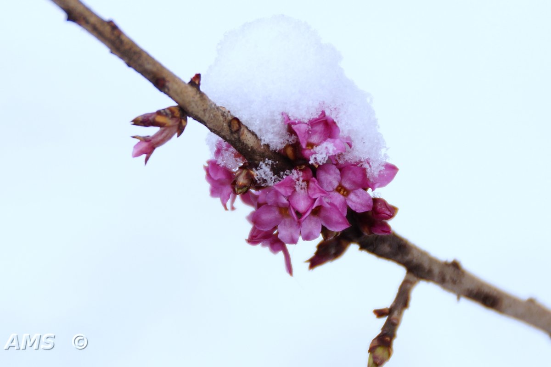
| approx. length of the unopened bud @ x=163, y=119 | 1 centimeter |
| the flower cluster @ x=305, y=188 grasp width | 4 centimeters |
